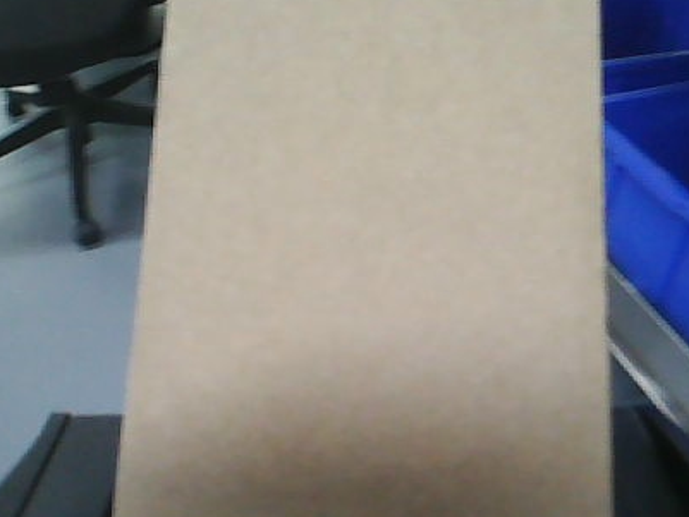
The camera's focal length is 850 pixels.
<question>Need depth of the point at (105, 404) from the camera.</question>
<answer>Roughly 1.420 metres.</answer>
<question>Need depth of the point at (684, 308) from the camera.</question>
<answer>Roughly 0.984 metres.</answer>
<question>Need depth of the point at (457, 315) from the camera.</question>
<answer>Roughly 0.082 metres.</answer>
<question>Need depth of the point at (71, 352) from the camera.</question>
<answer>Roughly 1.512 metres.</answer>
